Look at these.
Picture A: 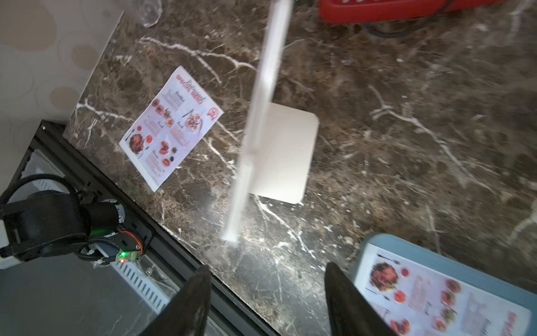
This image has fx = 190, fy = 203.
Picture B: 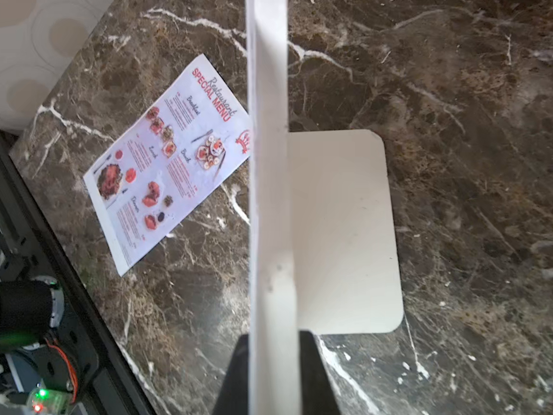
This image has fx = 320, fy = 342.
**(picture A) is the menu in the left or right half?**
left

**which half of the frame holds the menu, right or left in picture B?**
left

